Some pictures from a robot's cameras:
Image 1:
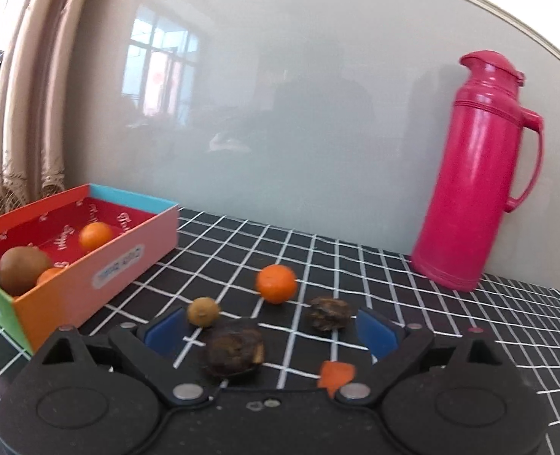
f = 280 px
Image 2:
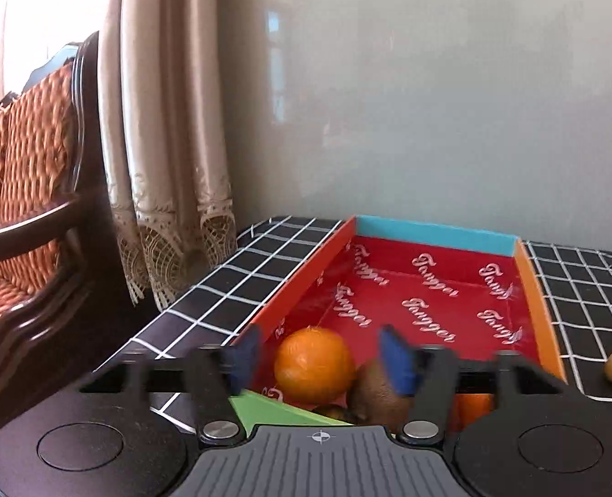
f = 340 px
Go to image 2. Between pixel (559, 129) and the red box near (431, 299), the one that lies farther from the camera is pixel (559, 129).
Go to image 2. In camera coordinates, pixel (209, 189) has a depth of 20.6 inches.
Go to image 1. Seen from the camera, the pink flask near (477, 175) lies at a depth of 13.1 inches.
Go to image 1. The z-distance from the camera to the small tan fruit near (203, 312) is 8.6 inches.
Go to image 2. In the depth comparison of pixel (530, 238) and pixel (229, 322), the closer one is pixel (229, 322).
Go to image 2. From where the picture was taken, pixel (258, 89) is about 20.5 inches away.
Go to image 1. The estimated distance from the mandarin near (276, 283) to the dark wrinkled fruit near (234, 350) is 3.7 inches.
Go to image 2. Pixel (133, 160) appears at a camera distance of 17.7 inches.
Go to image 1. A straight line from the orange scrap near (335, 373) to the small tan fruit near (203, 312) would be 4.5 inches long.
